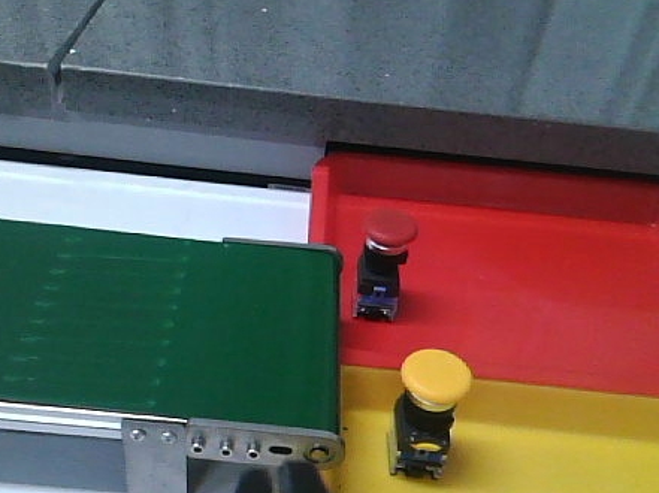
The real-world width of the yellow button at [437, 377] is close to 3.7 centimetres.
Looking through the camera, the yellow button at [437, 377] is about 39.2 centimetres away.
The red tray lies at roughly 57.9 centimetres from the camera.
